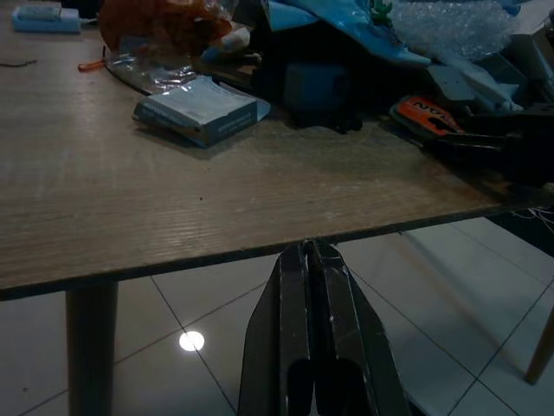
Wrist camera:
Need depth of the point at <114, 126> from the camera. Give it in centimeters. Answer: roughly 30.8 centimetres
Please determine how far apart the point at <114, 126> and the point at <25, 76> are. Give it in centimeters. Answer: roughly 14.6 centimetres
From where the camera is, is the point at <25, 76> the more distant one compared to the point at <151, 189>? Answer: yes
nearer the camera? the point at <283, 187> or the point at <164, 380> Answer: the point at <283, 187>
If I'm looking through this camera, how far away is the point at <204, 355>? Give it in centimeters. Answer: roughly 96.2 centimetres
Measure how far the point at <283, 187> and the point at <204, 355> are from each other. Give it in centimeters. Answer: roughly 83.5 centimetres
